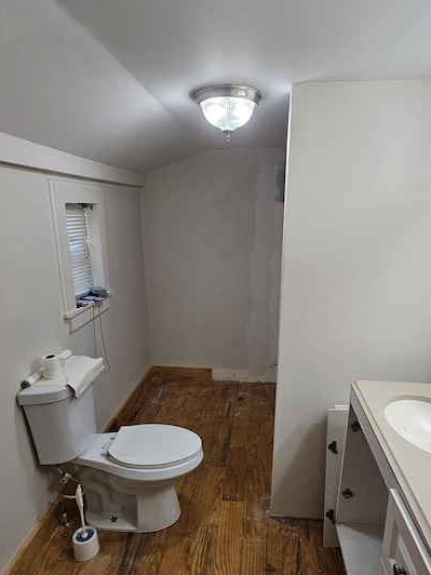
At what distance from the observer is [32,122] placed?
1545 mm

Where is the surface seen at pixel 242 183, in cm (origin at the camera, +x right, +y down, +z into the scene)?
(23, -80, 317)

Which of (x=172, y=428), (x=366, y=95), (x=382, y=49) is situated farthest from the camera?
(x=172, y=428)

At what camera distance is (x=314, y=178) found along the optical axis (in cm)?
159

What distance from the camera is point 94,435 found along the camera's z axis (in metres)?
1.91

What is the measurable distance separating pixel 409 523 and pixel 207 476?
1585 mm

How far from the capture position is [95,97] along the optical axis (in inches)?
60.7

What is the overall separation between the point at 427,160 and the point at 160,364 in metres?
2.75

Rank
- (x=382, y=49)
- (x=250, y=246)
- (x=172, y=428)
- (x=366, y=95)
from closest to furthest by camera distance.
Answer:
(x=382, y=49) → (x=366, y=95) → (x=172, y=428) → (x=250, y=246)

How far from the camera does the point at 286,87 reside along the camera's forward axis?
1.58m

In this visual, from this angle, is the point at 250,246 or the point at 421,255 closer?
the point at 421,255

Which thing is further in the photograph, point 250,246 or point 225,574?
point 250,246

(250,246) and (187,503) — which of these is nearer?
(187,503)

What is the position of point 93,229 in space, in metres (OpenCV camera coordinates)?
(-0.76, -0.34, 2.52)

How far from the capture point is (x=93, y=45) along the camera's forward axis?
1.20m

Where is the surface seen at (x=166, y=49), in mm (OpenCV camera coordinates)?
(-137, -695, 1244)

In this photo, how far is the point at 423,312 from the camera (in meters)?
1.61

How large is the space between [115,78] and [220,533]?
2.02 m

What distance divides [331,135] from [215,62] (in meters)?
0.52

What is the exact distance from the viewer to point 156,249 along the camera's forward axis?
3368mm

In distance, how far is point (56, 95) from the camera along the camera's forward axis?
4.63 ft

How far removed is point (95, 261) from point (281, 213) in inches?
58.3

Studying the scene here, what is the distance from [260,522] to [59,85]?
6.81 feet
